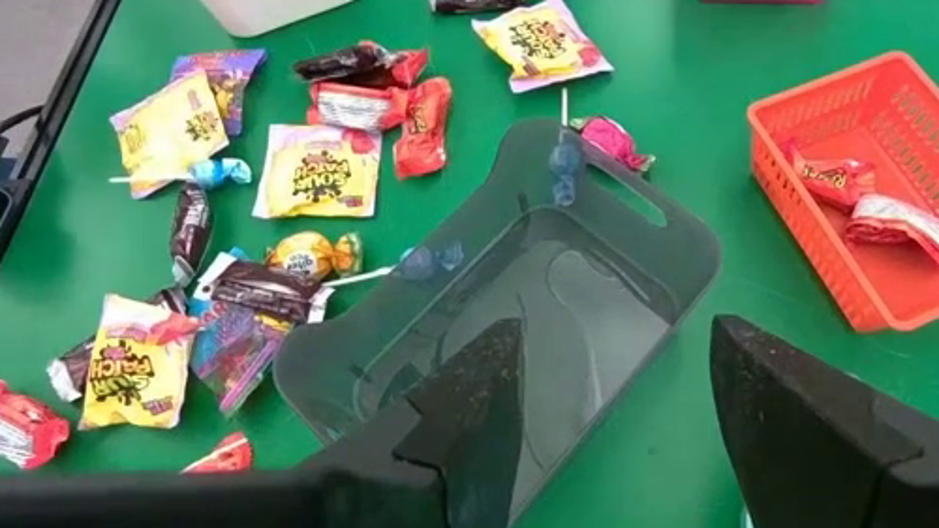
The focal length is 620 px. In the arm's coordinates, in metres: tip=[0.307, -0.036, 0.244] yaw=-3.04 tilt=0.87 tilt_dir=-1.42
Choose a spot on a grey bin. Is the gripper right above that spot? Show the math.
Grey bin: pixel (519, 290)
Where the gripper would land: (600, 512)
Error right in the image ≈ -0.047 m
Error up in the image ≈ 0.127 m
Image right, in the arm's axes = (cos(yaw), sin(yaw)) = (cos(-3.04), sin(-3.04)) = (-0.995, -0.101)
Image up, in the arm's axes = (-sin(yaw), cos(yaw)) = (0.101, -0.995)
Move = error right · image right + error up · image up = -0.047 · (-0.995, -0.101) + 0.127 · (0.101, -0.995) = (0.060, -0.122) m
New position = tip + move = (0.307, -0.036) + (0.060, -0.122) = (0.367, -0.158) m
Length of the move = √(0.060² + (-0.122)²) = 0.136 m
Lined up (within 0.02 m)? 0.136 ≥ 0.02, so no
